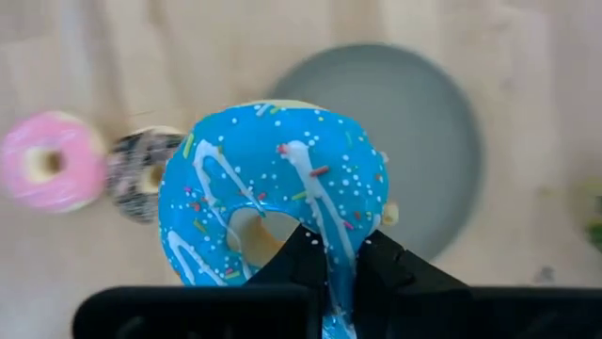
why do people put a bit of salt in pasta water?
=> It seasons the pasta while it cooks.
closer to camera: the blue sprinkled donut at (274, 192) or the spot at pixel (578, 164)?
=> blue sprinkled donut at (274, 192)
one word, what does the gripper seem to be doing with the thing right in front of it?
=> Grasping
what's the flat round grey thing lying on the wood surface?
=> a plate
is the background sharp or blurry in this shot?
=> blurry, out of focus
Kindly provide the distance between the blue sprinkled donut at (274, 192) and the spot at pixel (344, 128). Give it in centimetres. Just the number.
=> 2.7
